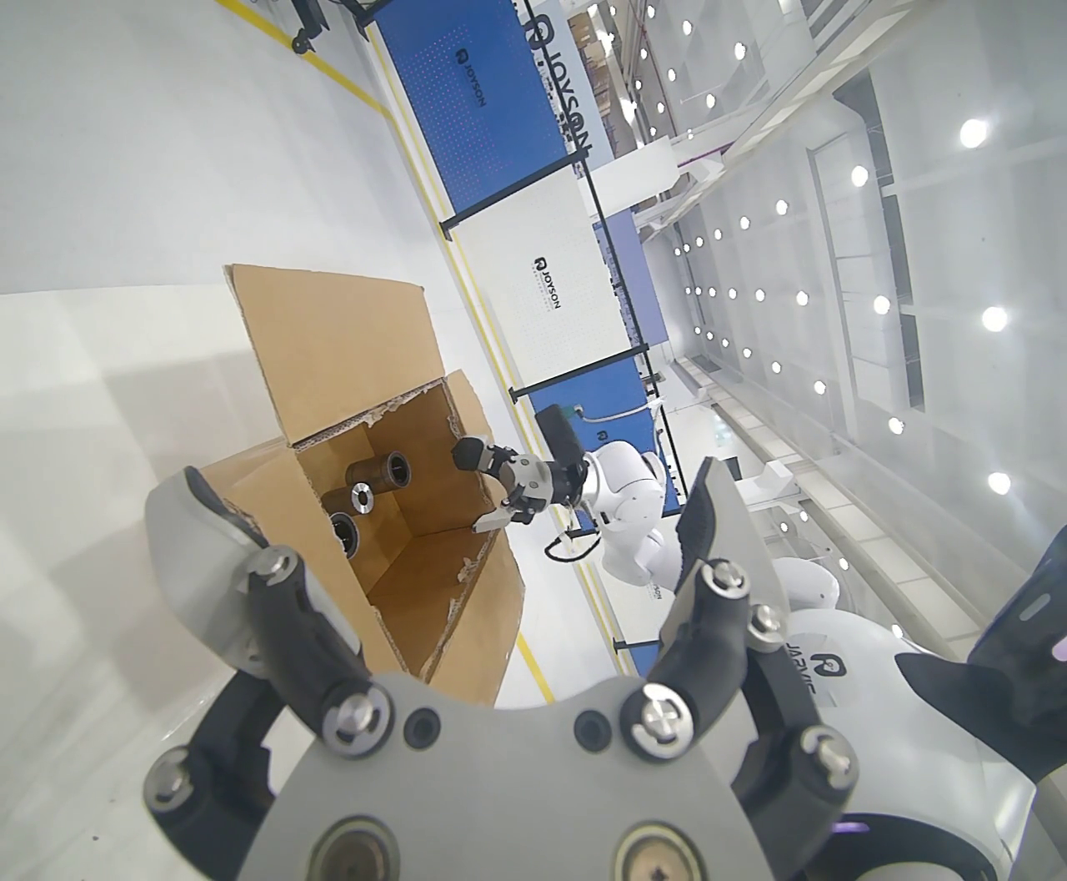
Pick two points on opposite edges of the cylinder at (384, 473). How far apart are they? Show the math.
Actual size ≈ 8.3 cm
Edges: (348, 484), (409, 466)
Apparent size = √((409 − 348)² + (484 − 466)²) = 64 px
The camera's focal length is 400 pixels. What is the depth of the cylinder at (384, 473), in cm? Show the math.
Depth = focal length × actual size / apparent size = 400 × 8.3 / 64 = 51.9 cm
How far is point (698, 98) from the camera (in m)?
5.822
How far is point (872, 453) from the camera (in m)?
5.591
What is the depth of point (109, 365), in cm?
31.2
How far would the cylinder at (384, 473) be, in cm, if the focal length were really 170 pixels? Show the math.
Depth = focal length × actual size / apparent size = 170 × 8.3 / 64 = 22.0 cm
